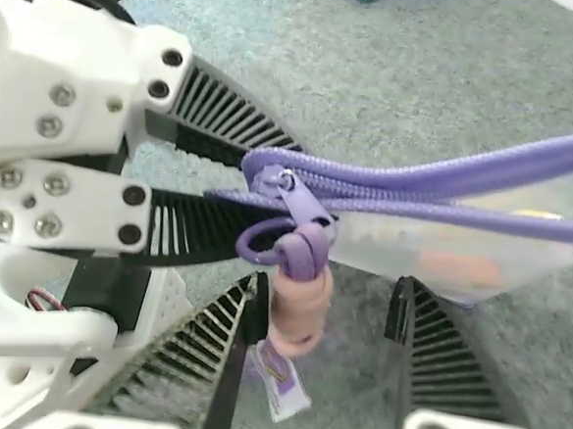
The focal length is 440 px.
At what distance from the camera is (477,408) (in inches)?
3.16

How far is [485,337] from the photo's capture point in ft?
0.93

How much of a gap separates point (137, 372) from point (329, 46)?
45.7 cm

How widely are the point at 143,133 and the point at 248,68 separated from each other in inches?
14.26

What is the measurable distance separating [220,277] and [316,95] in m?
0.21

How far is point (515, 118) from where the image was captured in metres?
0.39

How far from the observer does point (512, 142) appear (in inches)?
14.68

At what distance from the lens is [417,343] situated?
10.0cm

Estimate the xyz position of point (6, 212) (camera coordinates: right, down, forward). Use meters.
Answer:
(-0.072, -0.001, 0.117)

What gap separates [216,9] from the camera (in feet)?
1.84

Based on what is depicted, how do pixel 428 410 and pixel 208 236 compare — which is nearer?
pixel 428 410

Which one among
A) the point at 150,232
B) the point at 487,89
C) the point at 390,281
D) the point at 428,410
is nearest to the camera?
the point at 428,410

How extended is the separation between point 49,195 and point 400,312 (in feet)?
0.32

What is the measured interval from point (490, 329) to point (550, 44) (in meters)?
0.32

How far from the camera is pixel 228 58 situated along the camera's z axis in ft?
1.63

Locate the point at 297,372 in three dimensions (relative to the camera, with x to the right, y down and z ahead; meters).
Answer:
(0.007, 0.103, 0.288)

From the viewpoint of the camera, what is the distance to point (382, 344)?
290 mm

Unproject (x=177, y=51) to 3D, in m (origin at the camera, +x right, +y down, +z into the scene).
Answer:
(-0.033, -0.050, 0.137)

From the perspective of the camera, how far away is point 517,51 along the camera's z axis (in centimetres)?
43.9

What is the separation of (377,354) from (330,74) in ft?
0.96

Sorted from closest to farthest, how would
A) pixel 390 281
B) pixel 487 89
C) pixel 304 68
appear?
pixel 390 281, pixel 487 89, pixel 304 68

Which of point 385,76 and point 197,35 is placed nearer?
point 385,76

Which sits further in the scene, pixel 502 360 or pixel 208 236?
pixel 502 360
